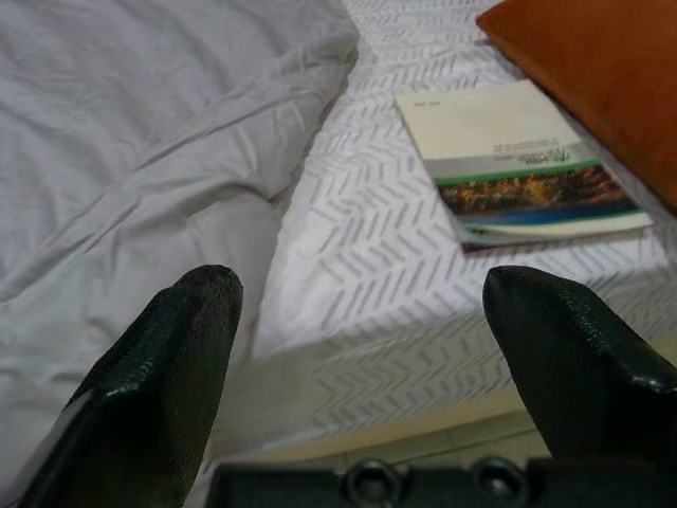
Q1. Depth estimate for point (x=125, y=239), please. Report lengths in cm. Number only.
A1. 33.4

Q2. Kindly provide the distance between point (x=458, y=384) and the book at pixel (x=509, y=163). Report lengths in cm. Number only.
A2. 25.8

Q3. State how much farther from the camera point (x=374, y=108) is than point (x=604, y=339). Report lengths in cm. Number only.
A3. 51.0

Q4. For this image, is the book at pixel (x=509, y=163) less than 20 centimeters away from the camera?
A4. No.

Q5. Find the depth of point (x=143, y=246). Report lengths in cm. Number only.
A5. 33.5

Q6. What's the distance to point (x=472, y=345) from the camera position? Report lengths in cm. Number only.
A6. 42.7

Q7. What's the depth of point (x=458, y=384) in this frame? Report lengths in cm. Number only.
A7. 47.8

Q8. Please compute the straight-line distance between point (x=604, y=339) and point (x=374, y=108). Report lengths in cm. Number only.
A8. 55.0

